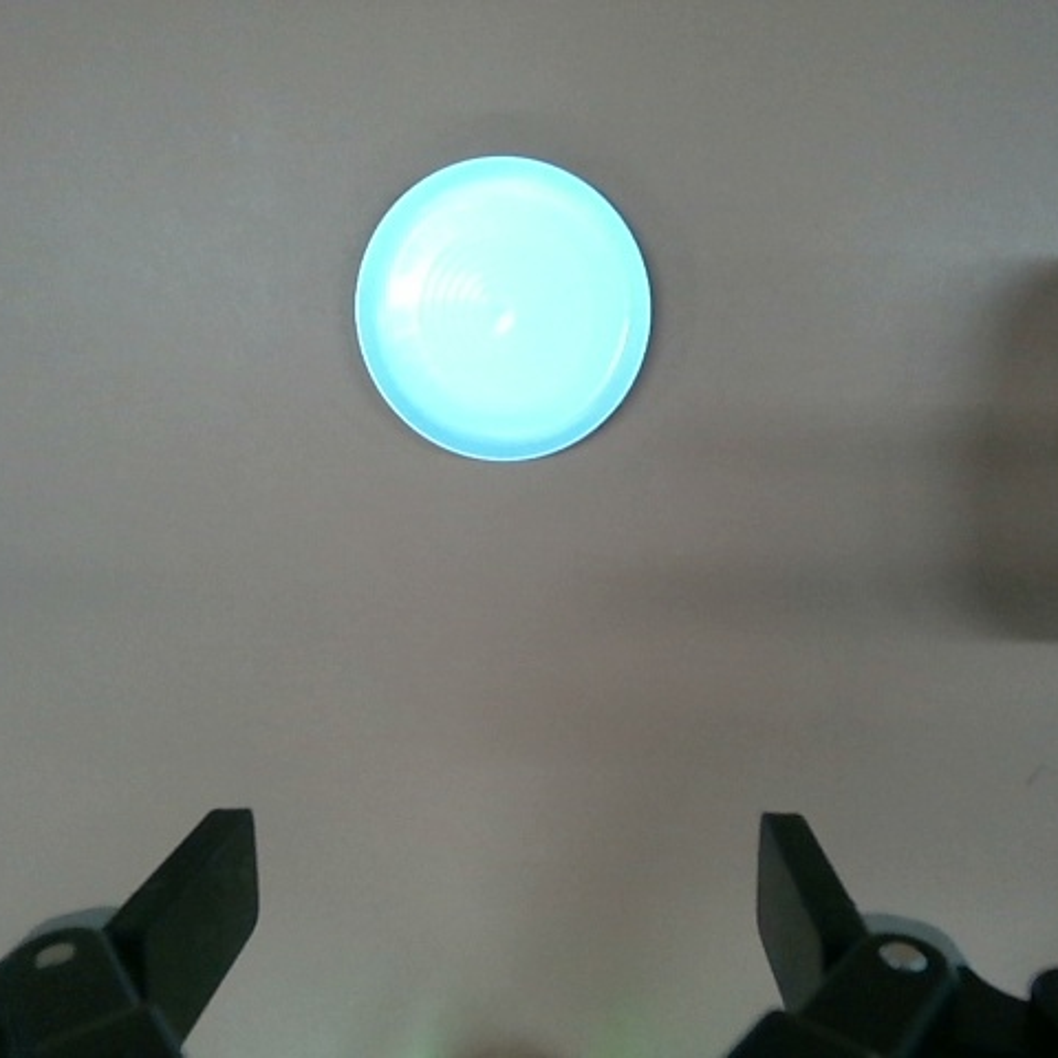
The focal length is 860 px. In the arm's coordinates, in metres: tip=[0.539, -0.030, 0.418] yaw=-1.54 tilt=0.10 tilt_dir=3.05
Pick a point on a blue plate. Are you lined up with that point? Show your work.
Blue plate: at (501, 276)
Spot straight below the gripper: (552, 515)
Offset right in the image ≈ -0.028 m
Offset up in the image ≈ 0.155 m
Image right, in the arm's axes = (cos(yaw), sin(yaw)) = (cos(-1.54), sin(-1.54)) = (0.031, -1.000)
Image up, in the arm's axes = (-sin(yaw), cos(yaw)) = (1.000, 0.031)
Move = offset right · image right + offset up · image up = -0.028 · (0.031, -1.000) + 0.155 · (1.000, 0.031) = (0.154, 0.033) m
Target = tip + move = (0.539, -0.030) + (0.154, 0.033) = (0.693, 0.003) m
Distance to move = √(0.154² + 0.033²) = 0.157 m
Lined up (within 0.02 m)? 0.157 ≥ 0.02, so no
